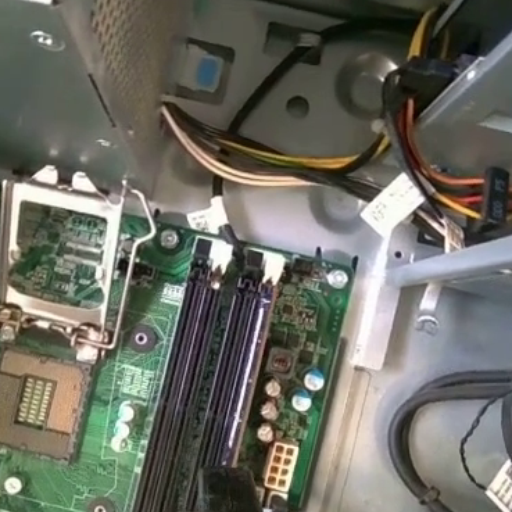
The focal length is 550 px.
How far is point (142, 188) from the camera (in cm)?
21.5
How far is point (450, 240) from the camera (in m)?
0.194
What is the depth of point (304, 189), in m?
0.239
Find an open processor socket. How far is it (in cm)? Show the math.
Location: (36, 400)
Endpoints: (24, 450), (48, 357)
Span in pixels = sqrt((48 - 24)^2 + (450 - 357)^2) = 96 px
True span: about 4.0 cm
Distance from the camera = focal length * true span / span in pixels = 550 * 4.0 / 96 = 22.9 cm
